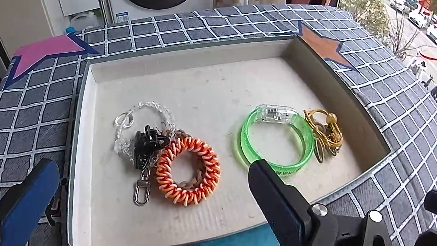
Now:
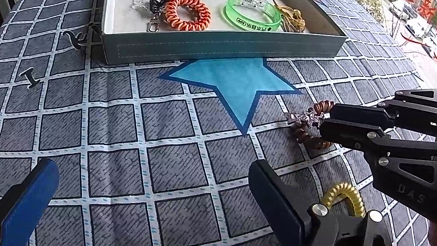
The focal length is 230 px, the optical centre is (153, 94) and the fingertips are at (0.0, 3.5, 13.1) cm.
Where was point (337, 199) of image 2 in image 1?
out of view
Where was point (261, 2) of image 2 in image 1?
[287, 113]
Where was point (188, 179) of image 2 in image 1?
out of view
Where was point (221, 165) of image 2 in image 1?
out of view
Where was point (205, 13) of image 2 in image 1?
[213, 166]
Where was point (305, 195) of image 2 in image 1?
out of view
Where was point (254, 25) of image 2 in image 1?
[279, 170]
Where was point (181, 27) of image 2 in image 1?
[178, 200]
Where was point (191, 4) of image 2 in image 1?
[192, 151]
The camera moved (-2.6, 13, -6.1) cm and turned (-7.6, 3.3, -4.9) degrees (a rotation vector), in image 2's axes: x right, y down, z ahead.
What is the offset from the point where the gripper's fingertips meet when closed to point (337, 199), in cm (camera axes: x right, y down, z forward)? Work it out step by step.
Match in image 1: out of view, so can't triangulate
Depth by eye ≈ 12.6 cm
Right of the camera ≈ 15.0 cm
Down from the camera ≈ 8.5 cm
From the fingertips = (right, down, depth) - fingertips = (15.0, 8.5, 12.6) - (0.0, 3.5, 13.1) = (15.0, 5.0, -0.5) cm
If I closed now, would that point be between the fingertips? no
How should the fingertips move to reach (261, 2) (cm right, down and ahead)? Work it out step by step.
Match in image 1: (287, 113)
Lens distortion: too large to triangulate
Depth by eye ≈ 27.1 cm
Right of the camera ≈ 14.8 cm
Down from the camera ≈ -12.7 cm
From the fingertips = (right, down, depth) - fingertips = (14.8, -12.7, 27.1) - (0.0, 3.5, 13.1) = (14.8, -16.2, 14.0) cm
If I closed now, would that point be between the fingertips? no
